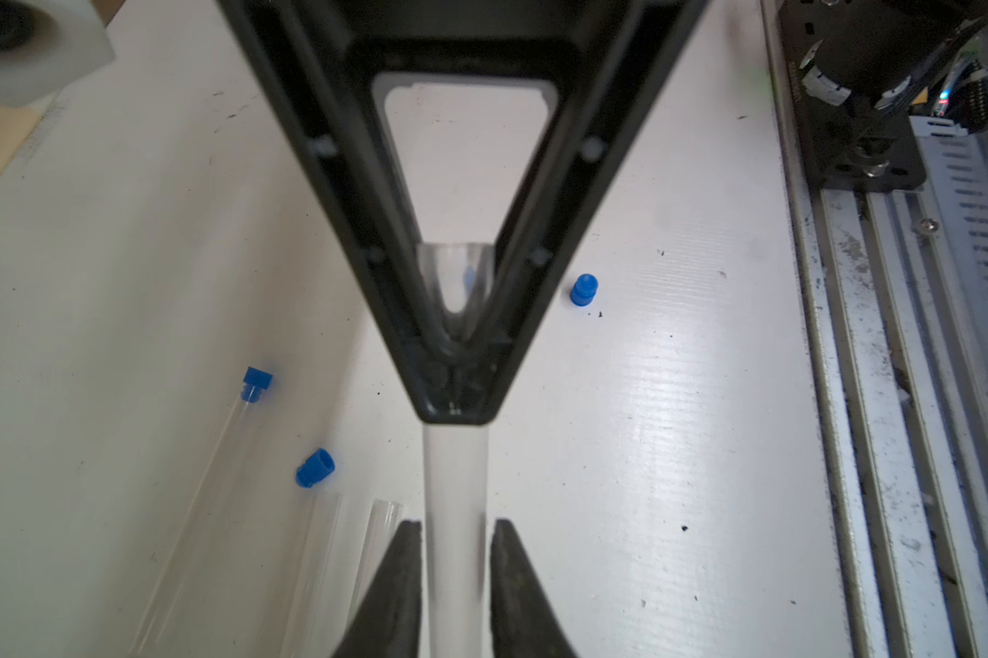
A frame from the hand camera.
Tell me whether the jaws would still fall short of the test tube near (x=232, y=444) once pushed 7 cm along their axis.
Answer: yes
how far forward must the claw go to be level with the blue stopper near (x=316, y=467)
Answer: 4.0 in
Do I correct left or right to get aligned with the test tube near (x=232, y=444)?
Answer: left
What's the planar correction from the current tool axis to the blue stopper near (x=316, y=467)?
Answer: 3.4 in left / 3.2 in down
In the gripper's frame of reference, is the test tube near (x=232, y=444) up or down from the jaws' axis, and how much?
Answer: 3.4 in down
